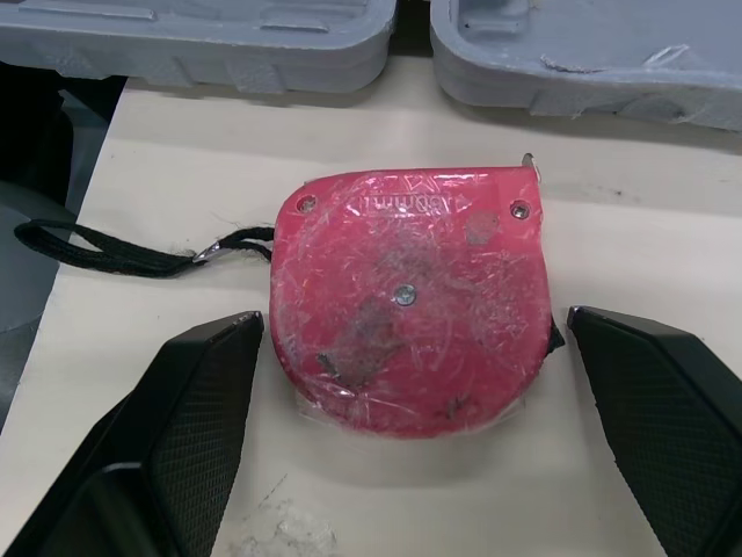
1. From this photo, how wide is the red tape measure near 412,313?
around 0.054 m
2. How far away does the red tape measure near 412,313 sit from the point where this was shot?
around 0.085 m
